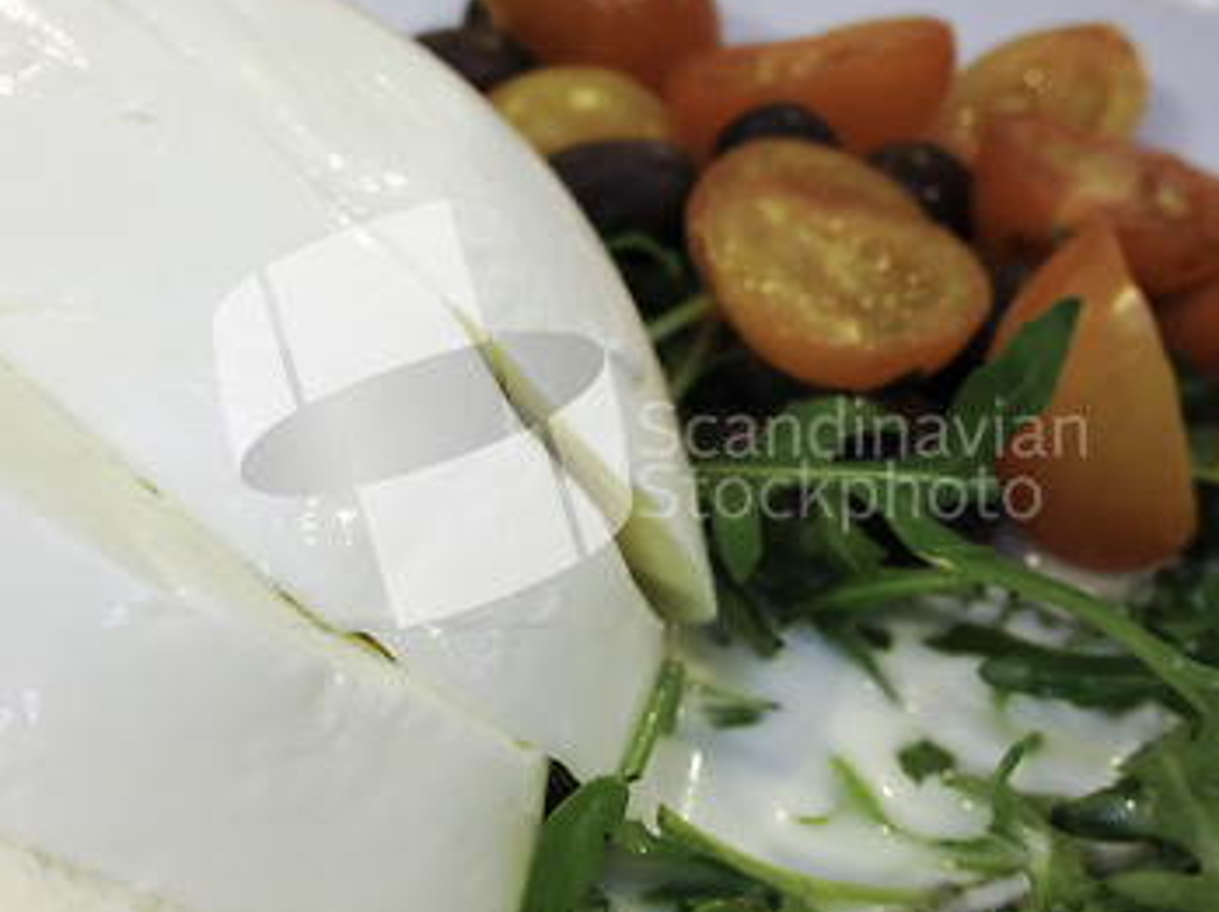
Figure out the length of the sliced tomato at <1101, 424>. (in cm) 3.9
Between the sliced mozzarella at <494, 207> and the sliced tomato at <1101, 424>, how far is it (cm)? 7.7
Width across the sliced tomato at <1101, 424>, please. (in cm) 2.1
